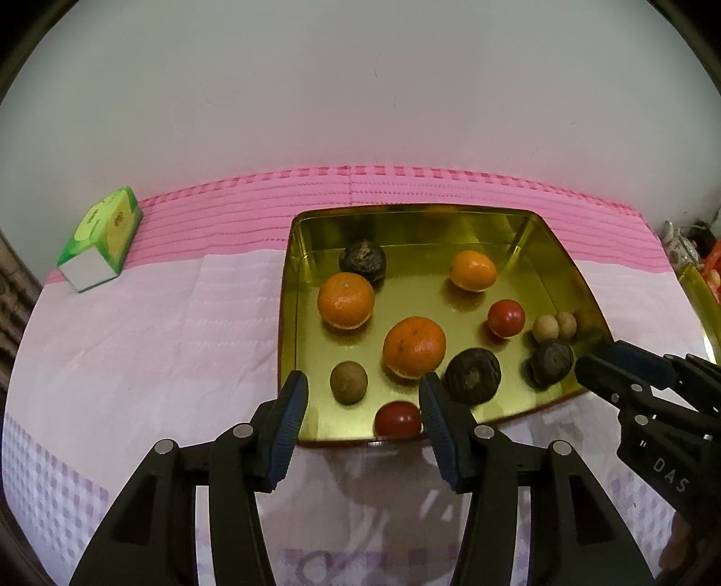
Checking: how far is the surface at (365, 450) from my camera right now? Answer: 161 millimeters
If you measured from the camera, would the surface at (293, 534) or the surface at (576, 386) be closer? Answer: the surface at (293, 534)
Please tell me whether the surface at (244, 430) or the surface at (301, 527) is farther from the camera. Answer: the surface at (301, 527)
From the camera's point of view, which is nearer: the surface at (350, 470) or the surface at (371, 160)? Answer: the surface at (350, 470)
